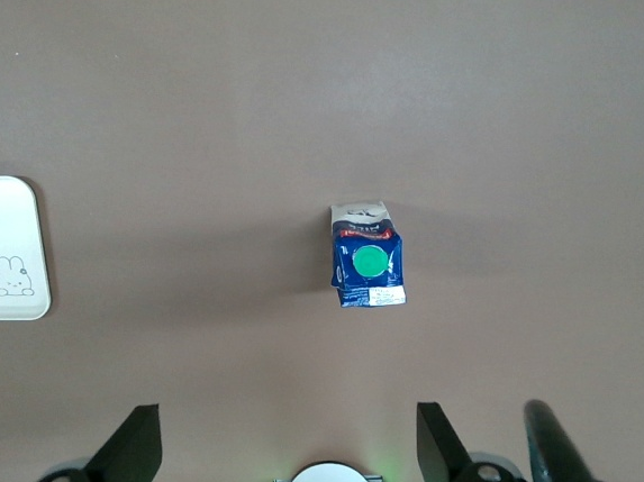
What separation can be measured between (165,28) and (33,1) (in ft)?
0.58

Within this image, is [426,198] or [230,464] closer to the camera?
[426,198]

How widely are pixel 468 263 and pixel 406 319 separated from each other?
0.12m

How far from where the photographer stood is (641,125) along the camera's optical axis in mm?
601

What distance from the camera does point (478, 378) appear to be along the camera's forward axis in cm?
68.7

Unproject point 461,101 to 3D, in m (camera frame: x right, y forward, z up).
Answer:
(0.190, 0.597, 0.190)

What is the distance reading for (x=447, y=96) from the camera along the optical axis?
1.955 ft

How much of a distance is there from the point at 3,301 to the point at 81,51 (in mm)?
396

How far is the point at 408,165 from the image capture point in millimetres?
617

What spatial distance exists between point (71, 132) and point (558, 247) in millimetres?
721

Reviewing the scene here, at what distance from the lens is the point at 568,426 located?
27.71 inches

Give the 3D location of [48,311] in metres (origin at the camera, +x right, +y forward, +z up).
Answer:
(-0.428, 0.669, -0.111)

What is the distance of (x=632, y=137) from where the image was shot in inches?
23.83

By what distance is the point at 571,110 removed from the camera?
0.60m

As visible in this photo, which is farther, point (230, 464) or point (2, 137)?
point (230, 464)

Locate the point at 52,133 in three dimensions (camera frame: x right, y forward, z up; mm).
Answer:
(-382, 611, 153)

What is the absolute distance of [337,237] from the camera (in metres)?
0.46

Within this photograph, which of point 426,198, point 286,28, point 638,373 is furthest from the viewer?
point 638,373

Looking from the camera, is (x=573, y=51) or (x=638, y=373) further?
(x=638, y=373)

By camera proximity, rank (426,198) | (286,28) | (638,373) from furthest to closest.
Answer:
(638,373) → (426,198) → (286,28)

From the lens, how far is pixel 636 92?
59.3 cm

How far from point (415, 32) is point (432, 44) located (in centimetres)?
2.8

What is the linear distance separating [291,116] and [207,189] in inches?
6.25
